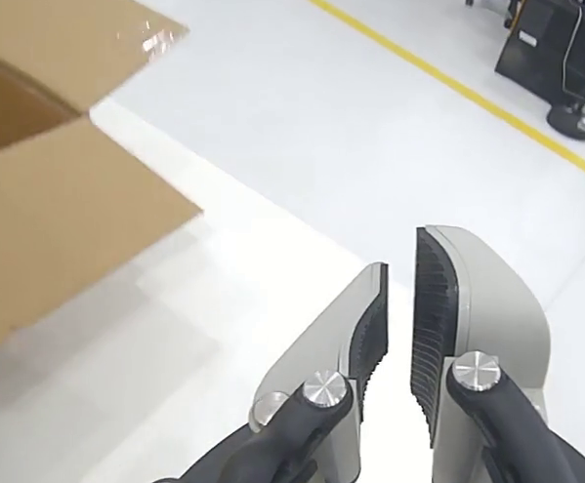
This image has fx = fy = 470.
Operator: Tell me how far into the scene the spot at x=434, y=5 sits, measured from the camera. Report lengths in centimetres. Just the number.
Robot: 312.9
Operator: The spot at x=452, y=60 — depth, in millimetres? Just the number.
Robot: 2547
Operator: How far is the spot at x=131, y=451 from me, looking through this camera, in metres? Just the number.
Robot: 0.392
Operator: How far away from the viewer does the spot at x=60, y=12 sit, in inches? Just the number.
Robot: 18.3
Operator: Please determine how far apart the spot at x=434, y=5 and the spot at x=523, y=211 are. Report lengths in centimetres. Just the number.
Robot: 209.9
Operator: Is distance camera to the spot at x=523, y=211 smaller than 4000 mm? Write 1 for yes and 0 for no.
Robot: 1
